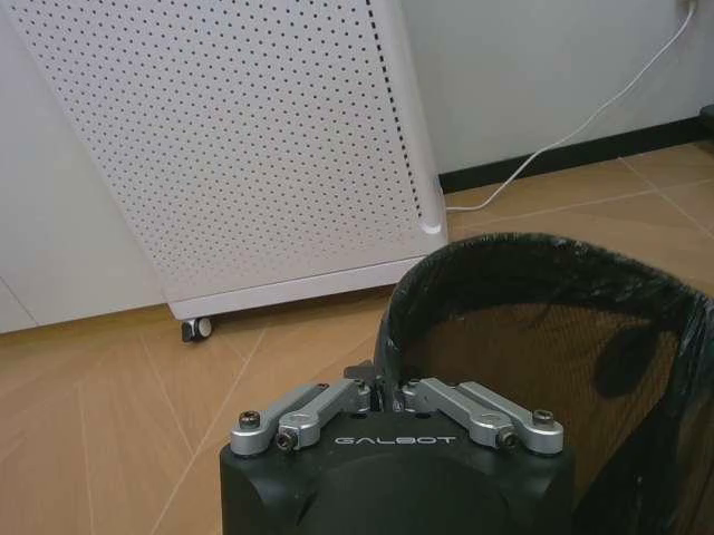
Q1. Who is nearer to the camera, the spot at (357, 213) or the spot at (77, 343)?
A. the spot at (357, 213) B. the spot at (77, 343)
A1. A.

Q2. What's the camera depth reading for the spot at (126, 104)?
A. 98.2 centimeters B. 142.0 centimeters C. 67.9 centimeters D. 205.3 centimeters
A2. C.

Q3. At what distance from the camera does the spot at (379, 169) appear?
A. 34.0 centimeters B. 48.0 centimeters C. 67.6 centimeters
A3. C.

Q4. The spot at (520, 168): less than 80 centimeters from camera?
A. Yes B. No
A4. B.

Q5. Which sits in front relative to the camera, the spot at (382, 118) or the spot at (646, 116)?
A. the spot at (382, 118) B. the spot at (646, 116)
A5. A.

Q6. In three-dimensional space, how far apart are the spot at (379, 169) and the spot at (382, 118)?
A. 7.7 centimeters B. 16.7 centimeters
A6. A.

